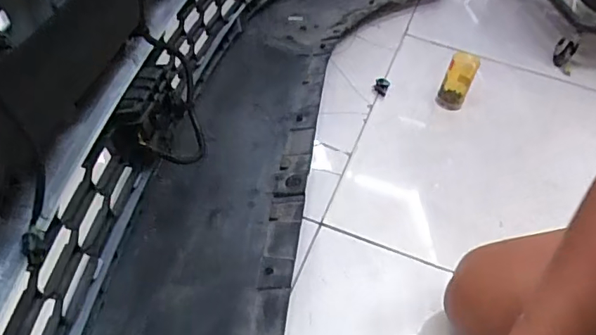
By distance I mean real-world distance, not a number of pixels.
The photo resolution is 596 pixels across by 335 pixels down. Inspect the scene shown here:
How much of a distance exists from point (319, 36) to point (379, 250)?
0.496 meters

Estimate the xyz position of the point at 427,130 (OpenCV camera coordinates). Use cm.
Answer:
(23.5, -6.7, 92.9)

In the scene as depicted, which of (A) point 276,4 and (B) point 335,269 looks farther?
(A) point 276,4

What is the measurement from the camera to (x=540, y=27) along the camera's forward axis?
4.249ft

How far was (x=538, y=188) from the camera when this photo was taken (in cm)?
85.0

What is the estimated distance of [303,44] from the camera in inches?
39.41

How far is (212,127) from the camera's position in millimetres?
766

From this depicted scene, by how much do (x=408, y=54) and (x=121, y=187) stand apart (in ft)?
2.289

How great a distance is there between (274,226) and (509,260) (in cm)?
28.6

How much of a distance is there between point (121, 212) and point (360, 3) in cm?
74.4

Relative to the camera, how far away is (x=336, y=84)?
3.042 ft

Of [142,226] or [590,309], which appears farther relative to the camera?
[142,226]

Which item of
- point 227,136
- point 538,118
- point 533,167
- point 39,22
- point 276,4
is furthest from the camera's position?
point 276,4

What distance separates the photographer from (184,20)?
819 millimetres

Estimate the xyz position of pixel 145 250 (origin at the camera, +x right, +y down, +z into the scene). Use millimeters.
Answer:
(-188, 103, 631)

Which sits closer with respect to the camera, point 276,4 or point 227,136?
point 227,136

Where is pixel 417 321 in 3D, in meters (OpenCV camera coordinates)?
(0.146, 0.188, 0.627)

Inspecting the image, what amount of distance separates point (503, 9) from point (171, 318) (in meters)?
1.152

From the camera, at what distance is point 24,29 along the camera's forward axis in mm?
519

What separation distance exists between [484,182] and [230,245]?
1.494 feet

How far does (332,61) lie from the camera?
0.969 m

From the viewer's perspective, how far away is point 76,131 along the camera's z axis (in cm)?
55.0

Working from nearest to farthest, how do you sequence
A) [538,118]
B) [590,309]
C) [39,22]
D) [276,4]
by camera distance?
[590,309], [39,22], [538,118], [276,4]
